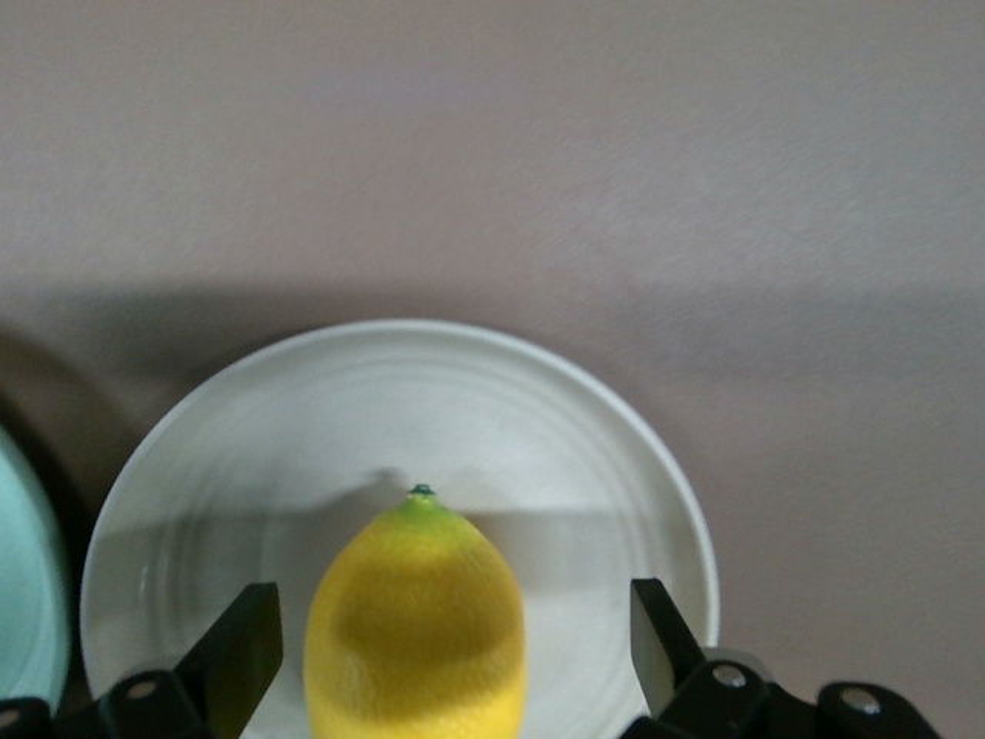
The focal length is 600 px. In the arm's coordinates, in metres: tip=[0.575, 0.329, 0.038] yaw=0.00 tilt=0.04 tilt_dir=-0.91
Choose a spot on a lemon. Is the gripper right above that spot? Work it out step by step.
Lemon: at (416, 655)
Going straight down, the gripper lands at: (457, 588)
Offset right in the picture ≈ -0.008 m
Offset up in the picture ≈ -0.001 m
Picture right, in the arm's axes = (cos(yaw), sin(yaw)) = (cos(0.00), sin(0.00)) = (1.000, 0.000)
Picture up, in the arm's axes = (-sin(yaw), cos(yaw)) = (0.000, 1.000)
Move = offset right × picture right + offset up × picture up = -0.008 × (1.000, 0.000) + (-0.001) × (0.000, 1.000) = (-0.008, -0.001) m
New position = tip + move = (0.575, 0.329) + (-0.008, -0.001) = (0.567, 0.328) m
Length of the move = √((-0.008)² + (-0.001)²) = 0.008 m
Lined up (within 0.02 m)? 0.008 < 0.02, so yes
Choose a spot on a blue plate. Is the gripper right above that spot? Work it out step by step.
Blue plate: at (36, 631)
Going straight down, the gripper lands at: (457, 588)
Offset right in the picture ≈ -0.132 m
Offset up in the picture ≈ -0.022 m
Picture right, in the arm's axes = (cos(yaw), sin(yaw)) = (cos(0.00), sin(0.00)) = (1.000, 0.000)
Picture up, in the arm's axes = (-sin(yaw), cos(yaw)) = (0.000, 1.000)
Move = offset right × picture right + offset up × picture up = -0.132 × (1.000, 0.000) + (-0.022) × (0.000, 1.000) = (-0.132, -0.022) m
New position = tip + move = (0.575, 0.329) + (-0.132, -0.022) = (0.443, 0.307) m
Length of the move = √((-0.132)² + (-0.022)²) = 0.134 m
Lined up (within 0.02 m)? 0.134 ≥ 0.02, so no
